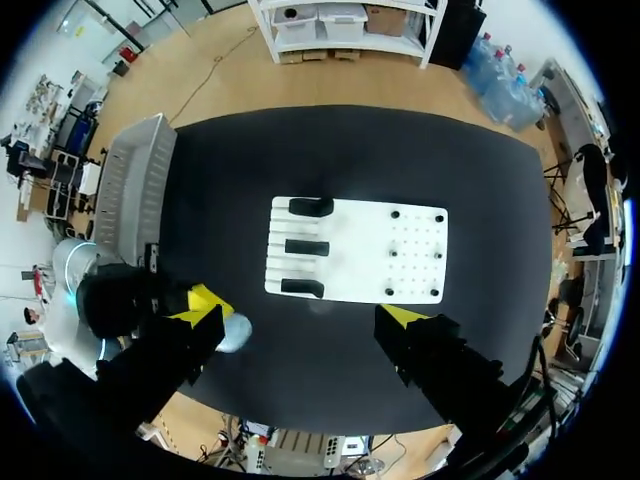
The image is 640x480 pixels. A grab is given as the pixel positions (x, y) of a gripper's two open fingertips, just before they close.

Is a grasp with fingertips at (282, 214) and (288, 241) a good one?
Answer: No

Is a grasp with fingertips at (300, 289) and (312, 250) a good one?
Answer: No

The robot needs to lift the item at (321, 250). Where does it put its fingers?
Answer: [[307, 261], [309, 234]]

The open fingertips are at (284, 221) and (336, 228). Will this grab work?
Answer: No

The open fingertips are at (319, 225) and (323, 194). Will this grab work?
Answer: Yes

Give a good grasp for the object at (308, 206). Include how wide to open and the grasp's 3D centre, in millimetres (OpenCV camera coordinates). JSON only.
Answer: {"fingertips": [[310, 224], [314, 193]], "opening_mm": 48, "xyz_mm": [8, -37, 322]}

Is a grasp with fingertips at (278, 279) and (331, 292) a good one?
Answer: Yes

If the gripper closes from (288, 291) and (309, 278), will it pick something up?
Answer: No

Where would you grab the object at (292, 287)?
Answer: [[303, 298], [305, 272]]

